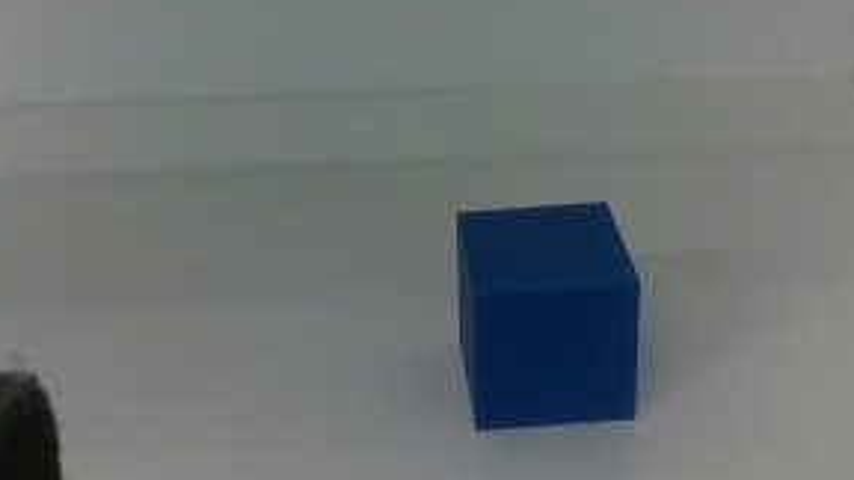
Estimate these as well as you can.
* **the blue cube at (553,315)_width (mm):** 54
